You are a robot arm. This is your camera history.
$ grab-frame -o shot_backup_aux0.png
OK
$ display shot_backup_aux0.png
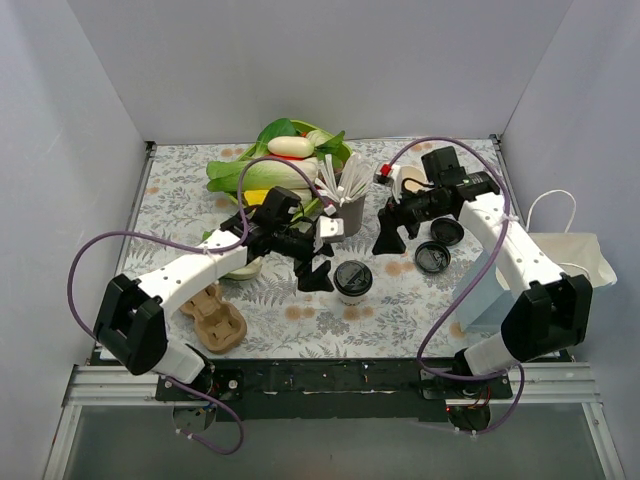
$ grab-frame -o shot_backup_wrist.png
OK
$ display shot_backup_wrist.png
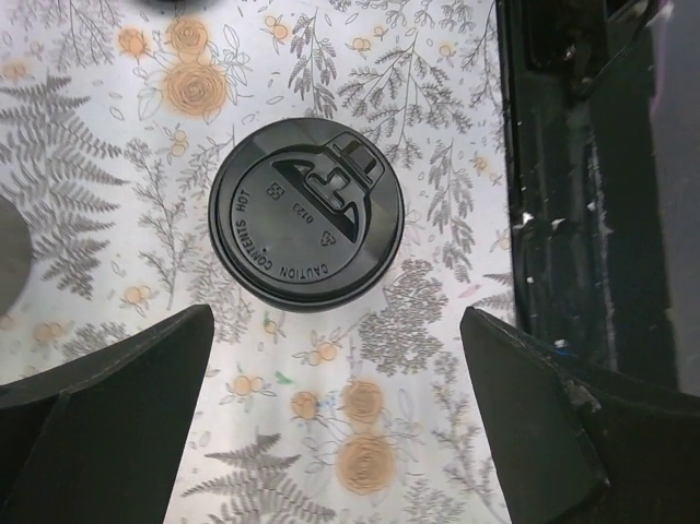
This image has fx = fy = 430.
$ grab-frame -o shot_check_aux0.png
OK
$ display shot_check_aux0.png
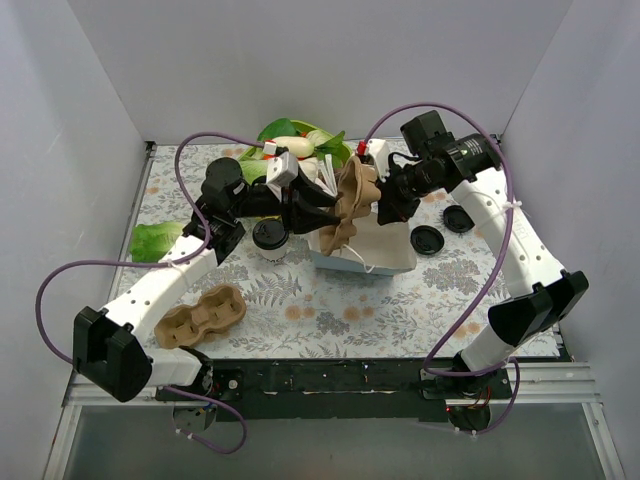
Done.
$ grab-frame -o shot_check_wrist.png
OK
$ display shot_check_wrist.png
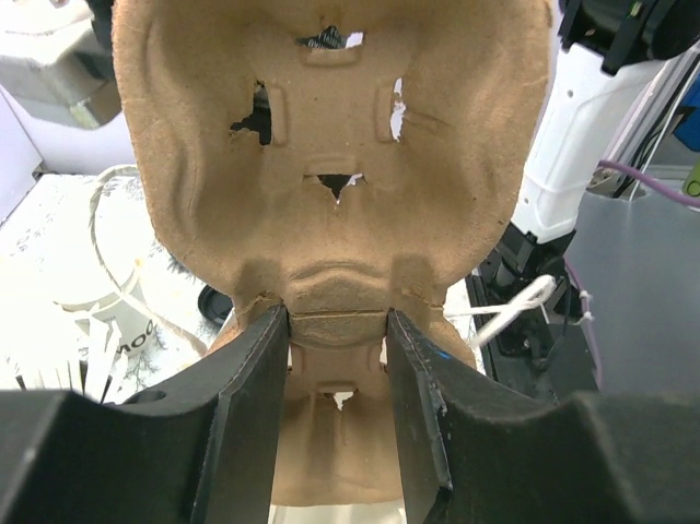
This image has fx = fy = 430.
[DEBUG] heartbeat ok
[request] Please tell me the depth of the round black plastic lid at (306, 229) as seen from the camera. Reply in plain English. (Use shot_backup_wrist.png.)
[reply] The estimated depth of the round black plastic lid at (306, 229) from the camera is 18.4 cm.
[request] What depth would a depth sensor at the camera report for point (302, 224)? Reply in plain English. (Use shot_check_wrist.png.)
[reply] Point (302, 224) sits 14.4 cm from the camera.
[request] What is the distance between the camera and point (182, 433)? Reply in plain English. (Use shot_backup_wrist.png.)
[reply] The camera sees point (182, 433) at a depth of 12.5 cm.
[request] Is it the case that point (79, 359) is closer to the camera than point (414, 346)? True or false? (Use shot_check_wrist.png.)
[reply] False
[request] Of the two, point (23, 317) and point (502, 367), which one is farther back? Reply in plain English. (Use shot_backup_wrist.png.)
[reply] Of the two, point (23, 317) and point (502, 367), the farther is point (23, 317).
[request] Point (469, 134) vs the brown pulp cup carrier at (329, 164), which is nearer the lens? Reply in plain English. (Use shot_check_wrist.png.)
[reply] Comparing point (469, 134) and the brown pulp cup carrier at (329, 164), the smaller distance from the camera belongs to point (469, 134).
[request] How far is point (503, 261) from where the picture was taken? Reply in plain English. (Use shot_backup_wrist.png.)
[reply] Point (503, 261) is at a depth of 32.1 cm.
